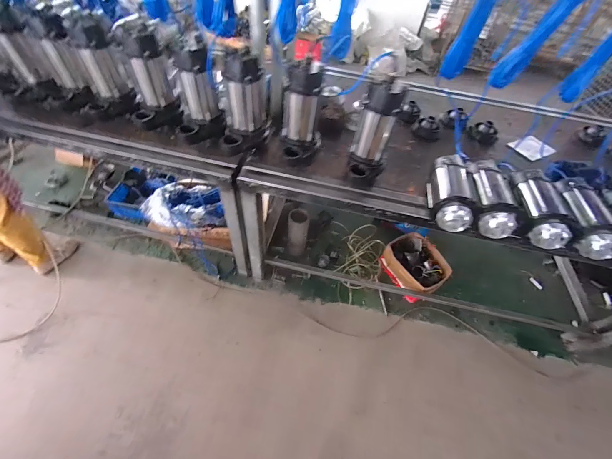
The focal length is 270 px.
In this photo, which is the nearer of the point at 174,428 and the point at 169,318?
the point at 174,428

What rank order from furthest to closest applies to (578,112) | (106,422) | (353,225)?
(353,225)
(106,422)
(578,112)

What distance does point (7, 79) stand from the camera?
109.6 centimetres

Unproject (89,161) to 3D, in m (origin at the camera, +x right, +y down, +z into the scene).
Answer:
(-1.617, -0.505, 1.976)

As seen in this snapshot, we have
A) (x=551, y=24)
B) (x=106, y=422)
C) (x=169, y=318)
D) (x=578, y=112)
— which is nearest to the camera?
(x=551, y=24)

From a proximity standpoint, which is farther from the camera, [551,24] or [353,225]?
[353,225]

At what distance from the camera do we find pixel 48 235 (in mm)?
1670

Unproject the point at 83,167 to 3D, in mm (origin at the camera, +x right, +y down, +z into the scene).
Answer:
(-1682, -468, 2005)

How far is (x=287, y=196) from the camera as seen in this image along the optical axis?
1.022 metres

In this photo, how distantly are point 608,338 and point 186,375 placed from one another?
2202 millimetres

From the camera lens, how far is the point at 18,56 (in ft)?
3.338

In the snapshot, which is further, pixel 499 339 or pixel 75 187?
pixel 75 187

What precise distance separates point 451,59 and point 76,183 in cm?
249.9

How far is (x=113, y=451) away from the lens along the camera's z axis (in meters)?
1.118

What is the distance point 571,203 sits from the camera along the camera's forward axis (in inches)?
36.75

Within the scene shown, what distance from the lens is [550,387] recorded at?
4.913ft

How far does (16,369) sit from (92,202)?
1.023 metres

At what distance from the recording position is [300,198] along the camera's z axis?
103.0 cm

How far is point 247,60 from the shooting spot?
82.7 cm

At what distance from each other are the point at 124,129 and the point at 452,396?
197.4cm

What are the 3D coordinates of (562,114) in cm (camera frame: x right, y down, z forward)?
(106.3, -47.5, 110.0)

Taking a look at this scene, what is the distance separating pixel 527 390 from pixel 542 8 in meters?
1.833

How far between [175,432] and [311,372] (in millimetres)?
635
